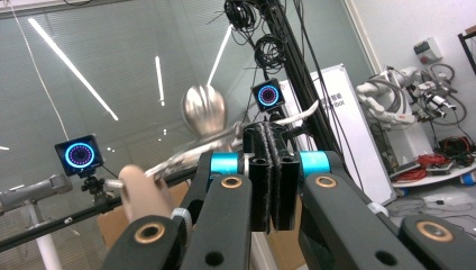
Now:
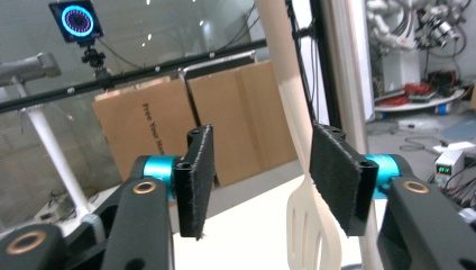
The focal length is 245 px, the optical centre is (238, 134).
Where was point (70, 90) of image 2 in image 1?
[67, 220]
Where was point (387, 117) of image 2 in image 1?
[410, 193]
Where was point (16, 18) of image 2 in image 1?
[42, 141]
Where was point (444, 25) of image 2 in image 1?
[436, 97]
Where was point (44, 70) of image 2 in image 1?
[54, 190]
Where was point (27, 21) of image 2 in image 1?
[51, 142]
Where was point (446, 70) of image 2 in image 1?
[456, 136]
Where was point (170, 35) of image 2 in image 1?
[177, 137]
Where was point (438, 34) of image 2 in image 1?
[434, 106]
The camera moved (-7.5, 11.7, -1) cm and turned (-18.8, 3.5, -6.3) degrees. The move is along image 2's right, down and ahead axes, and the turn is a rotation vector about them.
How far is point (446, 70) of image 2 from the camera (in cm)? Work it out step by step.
Same point in image 1: (456, 136)
Lens distortion: small
Without the rotation = (456, 136) rotated by (18.8, -3.5, 6.3) degrees = (440, 79)
Disparity in y = 79 − 70 = 9 px, too small to triangulate
Depth by eye ≈ 258.3 cm
